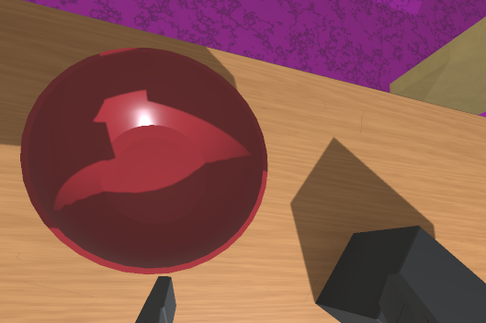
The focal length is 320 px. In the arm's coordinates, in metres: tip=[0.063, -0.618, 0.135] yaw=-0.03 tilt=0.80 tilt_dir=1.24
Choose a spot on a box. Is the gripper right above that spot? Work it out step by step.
Box: pixel (442, 293)
Spot straight below the gripper: (225, 277)
Gap right in the picture ≈ 0.117 m
Gap up in the picture ≈ -0.009 m
Picture right, in the arm's axes = (cos(yaw), sin(yaw)) = (cos(-0.03), sin(-0.03)) = (1.000, -0.030)
Picture up, in the arm's axes = (-sin(yaw), cos(yaw)) = (0.030, 1.000)
Move = gap right · picture right + gap up · picture up = 0.117 · (1.000, -0.030) + (-0.009) · (0.030, 1.000) = (0.117, -0.013) m
Target = tip + move = (0.063, -0.618) + (0.117, -0.013) = (0.180, -0.631) m
Distance to move = √(0.117² + (-0.013)²) = 0.118 m
Lined up (within 0.02 m)? 0.118 ≥ 0.02, so no
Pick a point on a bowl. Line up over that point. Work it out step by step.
Bowl: pixel (143, 161)
Spot straight below the gripper: (225, 277)
Gap right in the picture ≈ -0.056 m
Gap up in the picture ≈ 0.076 m
Picture right, in the arm's axes = (cos(yaw), sin(yaw)) = (cos(-0.03), sin(-0.03)) = (1.000, -0.030)
Picture up, in the arm's axes = (-sin(yaw), cos(yaw)) = (0.030, 1.000)
Move = gap right · picture right + gap up · picture up = -0.056 · (1.000, -0.030) + 0.076 · (0.030, 1.000) = (-0.054, 0.078) m
Target = tip + move = (0.063, -0.618) + (-0.054, 0.078) = (0.009, -0.540) m
Distance to move = √((-0.054)² + 0.078²) = 0.095 m
Lined up to begin with (within 0.02 m)? 0.095 ≥ 0.02, so no
